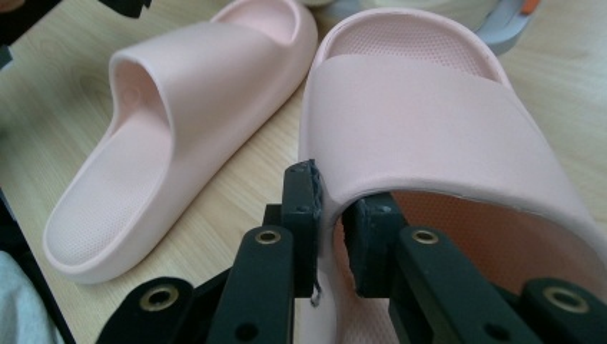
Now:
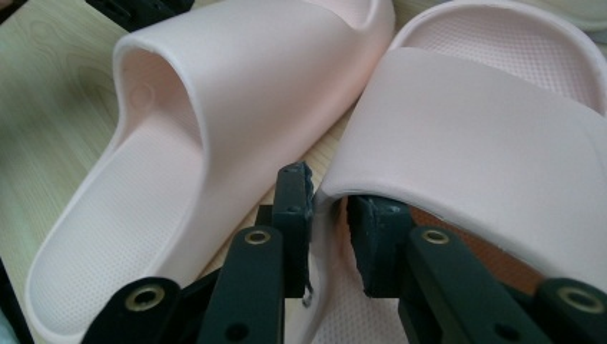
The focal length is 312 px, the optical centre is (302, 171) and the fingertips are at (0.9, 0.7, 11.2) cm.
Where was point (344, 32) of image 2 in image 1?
[274, 46]
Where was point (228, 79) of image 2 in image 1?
[186, 80]
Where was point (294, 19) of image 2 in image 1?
[236, 38]
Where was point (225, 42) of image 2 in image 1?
[185, 56]
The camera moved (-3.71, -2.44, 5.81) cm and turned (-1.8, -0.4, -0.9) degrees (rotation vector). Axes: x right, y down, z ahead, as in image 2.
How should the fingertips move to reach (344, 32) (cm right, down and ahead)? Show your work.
Same point in image 1: (274, 46)
Lens distortion: small
Corrected for the turn = (274, 46) rotated by (1.8, 0.4, 0.9) degrees = (278, 34)
Parallax in x = 278 - 344 = -66 px
Pixels from centre = 278 - 302 = -24 px
Depth = (focal length * move right - pixels from centre * move ahead) / parallax = (312 * (-3.71) - (-24) * 5.81) / (-66) = (-1157.52 - (-139.44)) / (-66) = -1018.08 / (-66) = 15.4 cm
Right of the camera = (x - centre x) * depth / focal length = (344 - 302) * 15.4 / 312 = 2.1 cm
Down from the camera = (y - centre y) * depth / focal length = (32 - 171) * 15.4 / 312 = -6.9 cm
From the fingertips = (right, down, depth) - fingertips = (2.1, -6.9, 15.4) - (0.9, 0.7, 11.2) = (1.2, -7.6, 4.2) cm
Between the fingers? no
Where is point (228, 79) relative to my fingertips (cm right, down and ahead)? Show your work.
Same point in image 1: (186, 80)
Lens distortion: small
Corrected for the turn = (186, 80) rotated by (1.8, 0.4, 0.9) degrees = (189, 68)
Parallax in x = 189 - 228 = -39 px
Pixels from centre = 189 - 302 = -113 px
Depth = (focal length * move right - pixels from centre * move ahead) / parallax = (312 * (-3.71) - (-113) * 5.81) / (-39) = (-1157.52 - (-656.53)) / (-39) = -500.99 / (-39) = 12.8 cm
Right of the camera = (x - centre x) * depth / focal length = (228 - 302) * 12.8 / 312 = -3.0 cm
Down from the camera = (y - centre y) * depth / focal length = (79 - 171) * 12.8 / 312 = -3.8 cm
From the fingertips = (right, down, depth) - fingertips = (-3.0, -3.8, 12.8) - (0.9, 0.7, 11.2) = (-3.9, -4.5, 1.6) cm
Between the fingers? no
